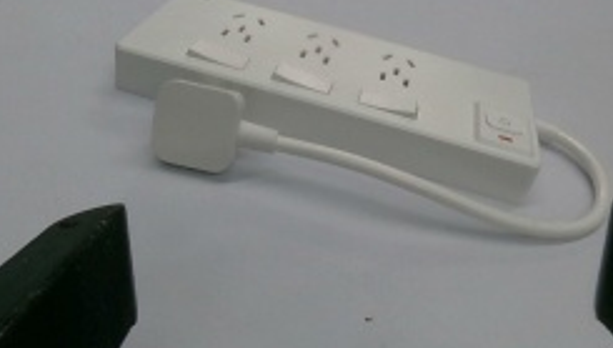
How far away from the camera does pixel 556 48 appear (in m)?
0.424

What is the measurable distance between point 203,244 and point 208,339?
4.4cm

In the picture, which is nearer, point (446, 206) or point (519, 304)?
point (519, 304)

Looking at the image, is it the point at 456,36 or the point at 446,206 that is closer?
the point at 446,206

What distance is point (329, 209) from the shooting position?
0.796 ft

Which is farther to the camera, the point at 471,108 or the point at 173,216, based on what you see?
the point at 471,108

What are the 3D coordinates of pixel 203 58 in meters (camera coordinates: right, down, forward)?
(-0.051, -0.057, 0.272)

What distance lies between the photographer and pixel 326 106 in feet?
0.855

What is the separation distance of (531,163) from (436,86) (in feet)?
0.223

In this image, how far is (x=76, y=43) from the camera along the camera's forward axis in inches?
12.30

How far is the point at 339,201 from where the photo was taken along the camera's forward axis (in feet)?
0.813

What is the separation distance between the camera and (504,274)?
228 millimetres

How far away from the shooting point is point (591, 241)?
254 mm

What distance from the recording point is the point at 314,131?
269mm

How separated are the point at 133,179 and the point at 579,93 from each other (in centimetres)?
29.9

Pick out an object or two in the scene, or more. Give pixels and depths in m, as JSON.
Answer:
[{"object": "plug", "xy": [196, 126], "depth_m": 0.238}, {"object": "power strip", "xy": [329, 93], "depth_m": 0.267}]

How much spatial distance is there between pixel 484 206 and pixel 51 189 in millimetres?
185

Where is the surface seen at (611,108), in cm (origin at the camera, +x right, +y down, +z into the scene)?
(20.4, -4.3, 36.2)
